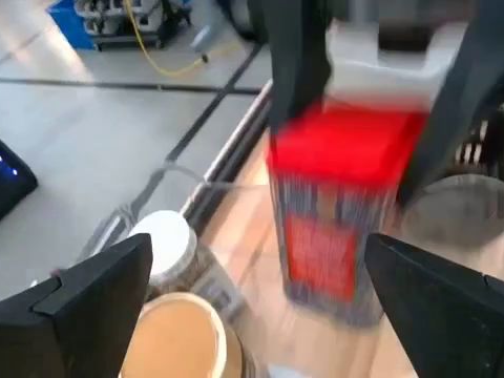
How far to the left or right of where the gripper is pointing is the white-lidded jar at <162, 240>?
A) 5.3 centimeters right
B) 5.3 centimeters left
B
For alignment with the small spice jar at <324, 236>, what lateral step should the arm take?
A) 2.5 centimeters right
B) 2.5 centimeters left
A
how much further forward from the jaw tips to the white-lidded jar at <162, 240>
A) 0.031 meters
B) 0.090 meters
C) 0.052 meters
B
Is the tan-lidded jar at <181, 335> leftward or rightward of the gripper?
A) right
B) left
B
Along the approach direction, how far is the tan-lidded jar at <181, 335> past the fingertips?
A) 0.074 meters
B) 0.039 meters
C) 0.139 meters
B
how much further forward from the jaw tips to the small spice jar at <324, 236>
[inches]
0.7 inches
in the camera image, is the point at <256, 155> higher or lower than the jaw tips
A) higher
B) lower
A
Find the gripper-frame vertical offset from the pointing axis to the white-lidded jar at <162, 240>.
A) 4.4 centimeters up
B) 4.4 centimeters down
B
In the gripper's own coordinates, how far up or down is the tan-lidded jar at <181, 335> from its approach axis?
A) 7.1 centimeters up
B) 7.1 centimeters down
B
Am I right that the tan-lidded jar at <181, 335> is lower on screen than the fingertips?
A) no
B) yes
B
